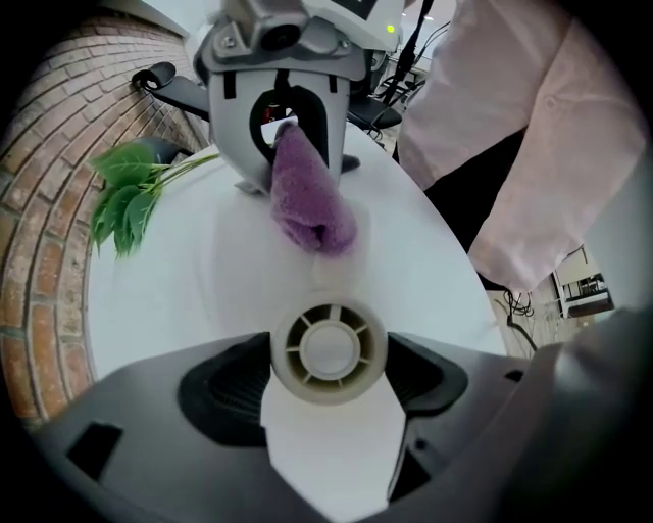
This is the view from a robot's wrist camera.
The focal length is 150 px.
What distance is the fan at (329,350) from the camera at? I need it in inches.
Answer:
Roughly 3.7 in from the viewpoint.
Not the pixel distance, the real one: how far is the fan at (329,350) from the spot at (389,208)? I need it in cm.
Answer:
Approximately 15.2 cm.
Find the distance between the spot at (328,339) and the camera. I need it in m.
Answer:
0.095 m, roughly.
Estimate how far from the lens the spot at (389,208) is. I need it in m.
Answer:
Depth: 0.160 m.
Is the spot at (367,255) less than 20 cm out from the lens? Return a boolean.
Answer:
true
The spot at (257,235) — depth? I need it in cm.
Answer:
It's about 14.2 cm away.
